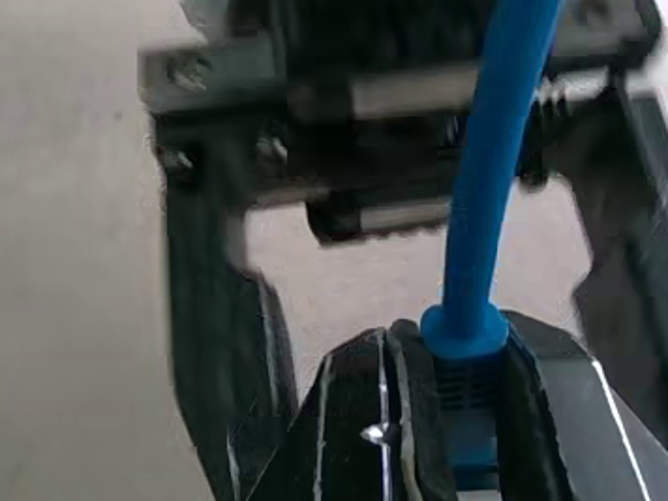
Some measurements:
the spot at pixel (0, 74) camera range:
25.9cm
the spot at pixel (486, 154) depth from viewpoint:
7.1cm
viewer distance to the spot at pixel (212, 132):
11.9cm
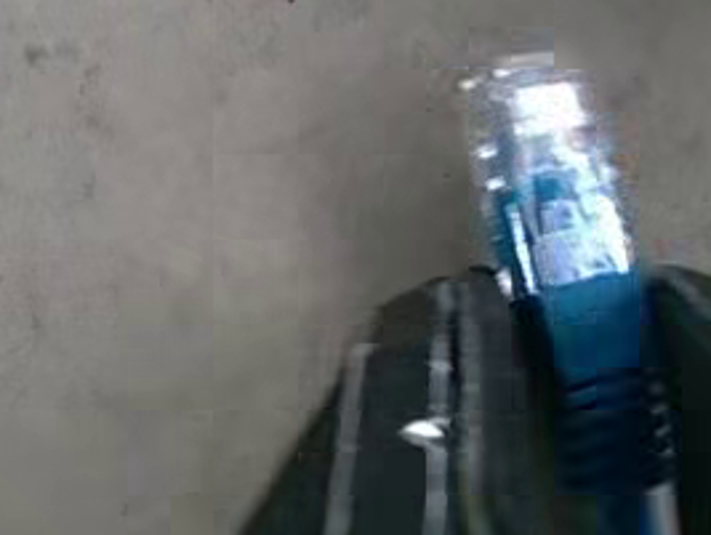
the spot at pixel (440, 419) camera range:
7.1cm
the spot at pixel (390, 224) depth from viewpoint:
11.3cm
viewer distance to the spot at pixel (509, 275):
9.6cm
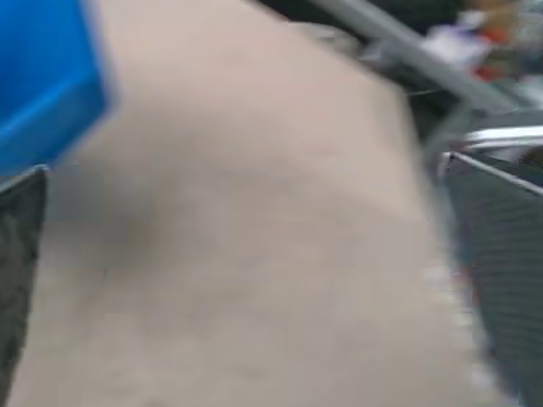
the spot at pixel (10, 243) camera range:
7.6cm
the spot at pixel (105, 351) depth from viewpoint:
22.3cm
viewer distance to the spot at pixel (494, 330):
8.9cm
